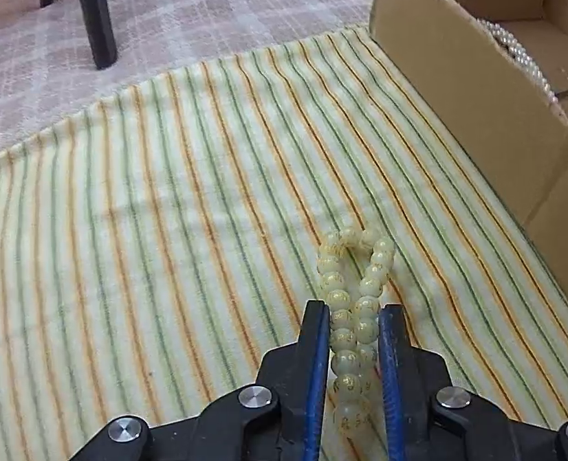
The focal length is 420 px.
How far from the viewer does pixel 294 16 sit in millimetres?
244

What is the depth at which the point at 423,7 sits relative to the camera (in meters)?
0.160

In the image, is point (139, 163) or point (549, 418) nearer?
point (549, 418)

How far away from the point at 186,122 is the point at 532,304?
168mm

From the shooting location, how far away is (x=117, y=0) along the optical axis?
26.6 cm

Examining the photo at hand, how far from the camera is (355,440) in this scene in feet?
0.394

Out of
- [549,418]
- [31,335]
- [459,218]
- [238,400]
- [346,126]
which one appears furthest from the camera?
[346,126]

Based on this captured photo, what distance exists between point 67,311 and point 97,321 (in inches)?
0.55

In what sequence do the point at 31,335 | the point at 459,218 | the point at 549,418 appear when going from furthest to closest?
the point at 459,218, the point at 31,335, the point at 549,418

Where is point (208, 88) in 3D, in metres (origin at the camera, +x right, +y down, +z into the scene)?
(-0.038, -0.069, 0.199)

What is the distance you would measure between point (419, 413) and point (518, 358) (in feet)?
0.271

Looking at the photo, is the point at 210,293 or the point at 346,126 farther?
the point at 346,126

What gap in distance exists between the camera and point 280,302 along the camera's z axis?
145 millimetres

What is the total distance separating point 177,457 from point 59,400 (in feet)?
0.278

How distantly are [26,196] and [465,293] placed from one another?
0.191 m

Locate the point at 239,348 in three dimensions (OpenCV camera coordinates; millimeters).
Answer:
(-15, 39, 137)

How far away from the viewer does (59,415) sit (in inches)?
4.84

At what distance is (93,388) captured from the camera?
12.9 centimetres

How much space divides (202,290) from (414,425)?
0.095 m

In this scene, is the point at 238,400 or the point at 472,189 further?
the point at 472,189

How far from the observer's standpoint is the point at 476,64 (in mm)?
143

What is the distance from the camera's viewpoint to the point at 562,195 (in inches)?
4.89

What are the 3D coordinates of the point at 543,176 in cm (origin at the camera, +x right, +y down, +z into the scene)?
(9.2, -1.9, 13.1)
